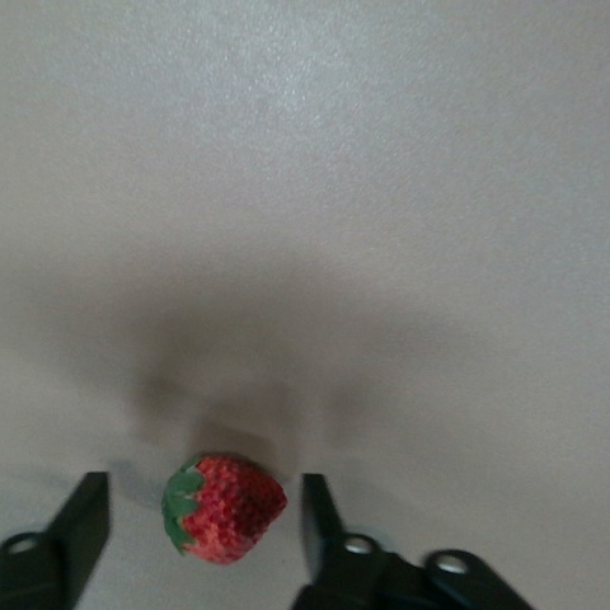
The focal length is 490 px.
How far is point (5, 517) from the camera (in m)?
0.17
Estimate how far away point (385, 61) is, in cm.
13.5
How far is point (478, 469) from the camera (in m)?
0.16
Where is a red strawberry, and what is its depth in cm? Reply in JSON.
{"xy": [221, 502], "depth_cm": 14.5}
